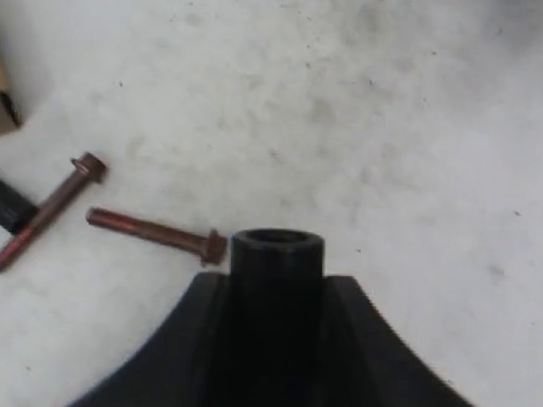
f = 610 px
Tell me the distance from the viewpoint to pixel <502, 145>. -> 37.5 centimetres
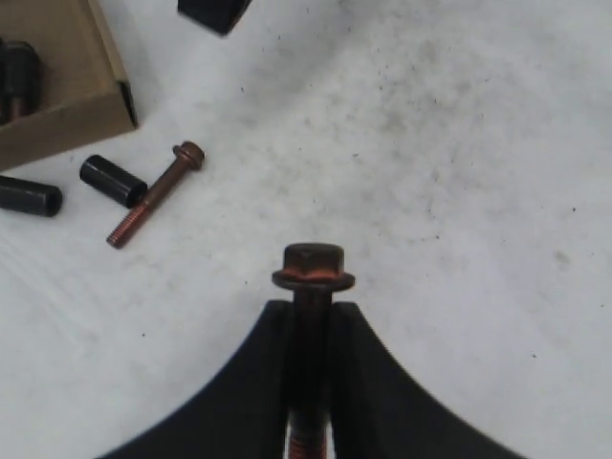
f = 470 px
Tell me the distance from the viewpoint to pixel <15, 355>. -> 23.4 centimetres
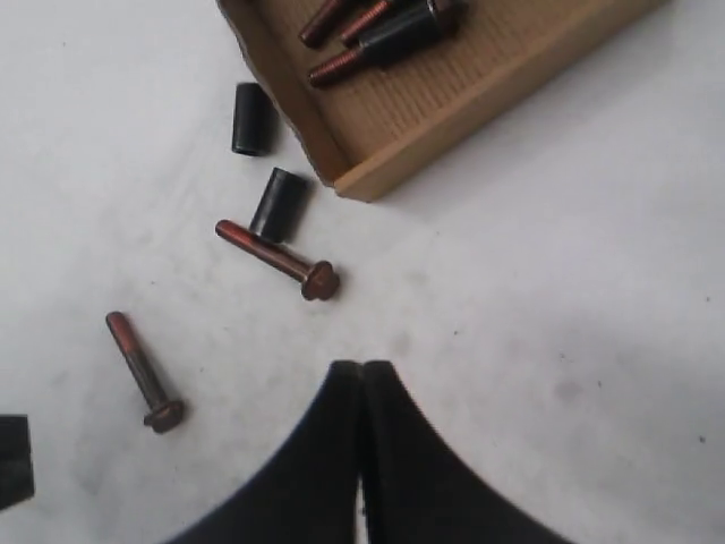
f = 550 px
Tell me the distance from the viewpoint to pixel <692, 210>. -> 21.1 centimetres
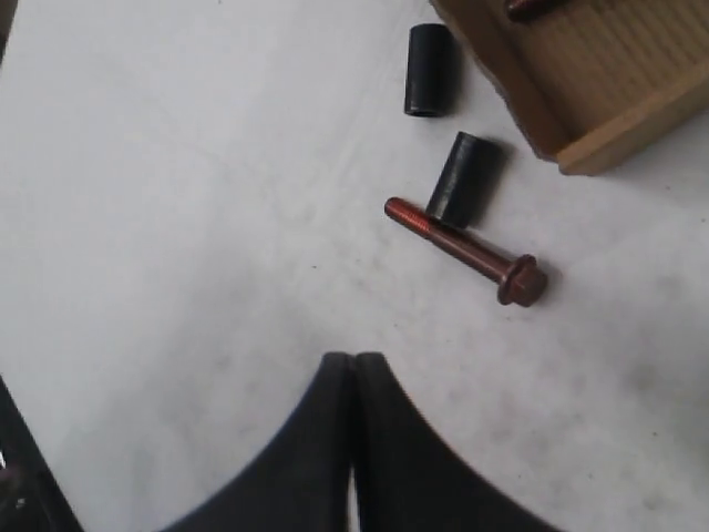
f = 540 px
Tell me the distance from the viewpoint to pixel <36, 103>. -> 47.0 centimetres
